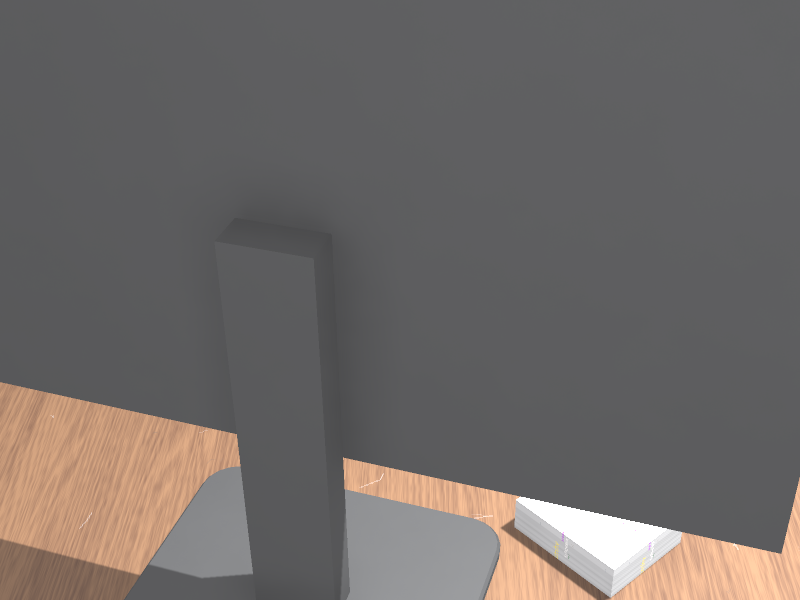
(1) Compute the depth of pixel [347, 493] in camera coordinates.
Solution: 84.5 centimetres
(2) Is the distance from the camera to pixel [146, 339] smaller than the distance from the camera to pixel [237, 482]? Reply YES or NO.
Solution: YES
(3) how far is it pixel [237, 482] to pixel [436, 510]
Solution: 14.5 centimetres
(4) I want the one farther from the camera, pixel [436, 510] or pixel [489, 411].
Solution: pixel [436, 510]
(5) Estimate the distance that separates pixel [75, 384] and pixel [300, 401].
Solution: 17.5 centimetres
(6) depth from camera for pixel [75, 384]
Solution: 74.8 centimetres
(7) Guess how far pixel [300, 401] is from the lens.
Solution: 65.5 centimetres
